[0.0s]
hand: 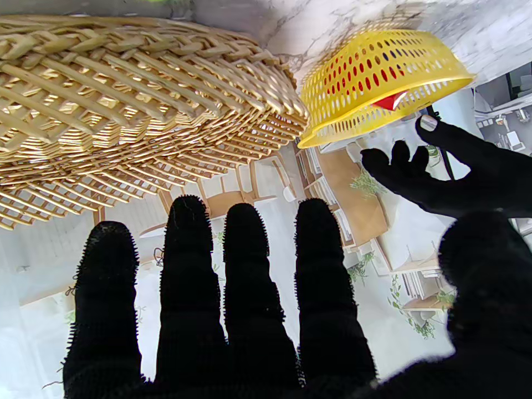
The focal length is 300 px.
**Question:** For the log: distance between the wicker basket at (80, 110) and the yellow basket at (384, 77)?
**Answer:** Around 23.1 cm.

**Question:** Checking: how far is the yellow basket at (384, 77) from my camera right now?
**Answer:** Around 25.8 cm.

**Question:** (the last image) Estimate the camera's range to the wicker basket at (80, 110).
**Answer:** Around 12.4 cm.

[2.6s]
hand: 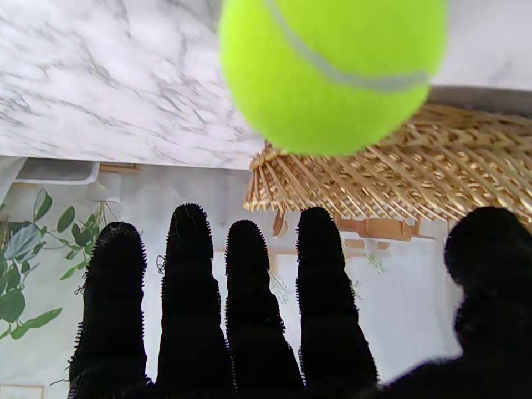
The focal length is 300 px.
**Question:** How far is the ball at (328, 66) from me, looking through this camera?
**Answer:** Around 7.1 cm.

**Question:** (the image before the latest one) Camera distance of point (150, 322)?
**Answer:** Around 61.0 cm.

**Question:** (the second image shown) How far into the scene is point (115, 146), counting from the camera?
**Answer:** Around 36.8 cm.

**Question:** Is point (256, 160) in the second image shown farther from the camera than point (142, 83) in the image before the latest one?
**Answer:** Yes.

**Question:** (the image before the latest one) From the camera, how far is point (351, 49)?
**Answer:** Around 28.2 cm.

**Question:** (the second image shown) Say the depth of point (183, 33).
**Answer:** Around 13.9 cm.

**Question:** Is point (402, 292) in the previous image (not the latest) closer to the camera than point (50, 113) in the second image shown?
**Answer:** No.

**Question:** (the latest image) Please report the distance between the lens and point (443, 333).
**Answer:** Around 84.7 cm.

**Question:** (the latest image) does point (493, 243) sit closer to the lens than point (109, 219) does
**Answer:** Yes.

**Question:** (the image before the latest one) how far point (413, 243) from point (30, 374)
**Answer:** Around 111.1 cm.

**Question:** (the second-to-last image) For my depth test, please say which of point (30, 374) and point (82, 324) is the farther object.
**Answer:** Point (30, 374).

